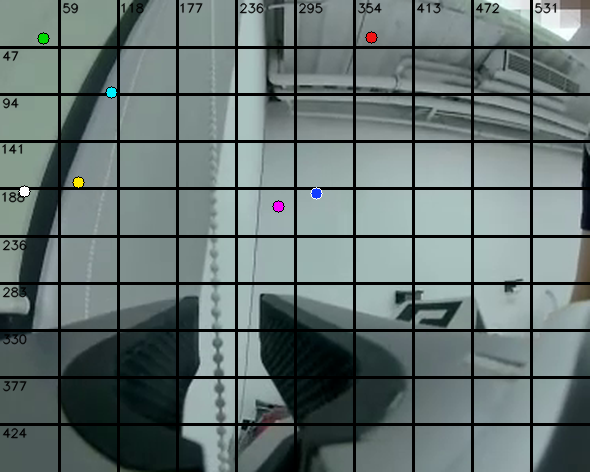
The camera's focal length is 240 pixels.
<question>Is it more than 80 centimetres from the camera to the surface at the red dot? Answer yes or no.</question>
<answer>yes</answer>
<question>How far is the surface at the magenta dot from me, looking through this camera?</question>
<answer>~177.7 centimetres</answer>
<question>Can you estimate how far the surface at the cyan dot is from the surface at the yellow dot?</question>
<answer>~15.9 centimetres</answer>
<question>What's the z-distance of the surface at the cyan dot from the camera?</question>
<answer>~24.8 centimetres</answer>
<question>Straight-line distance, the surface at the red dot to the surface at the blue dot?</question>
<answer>~131.4 centimetres</answer>
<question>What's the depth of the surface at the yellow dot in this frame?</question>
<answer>~22.5 centimetres</answer>
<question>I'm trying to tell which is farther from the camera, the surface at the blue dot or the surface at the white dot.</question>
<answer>the surface at the blue dot</answer>
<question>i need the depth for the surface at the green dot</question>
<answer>~11.7 centimetres</answer>
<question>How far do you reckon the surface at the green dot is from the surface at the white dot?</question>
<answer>~20.5 centimetres</answer>
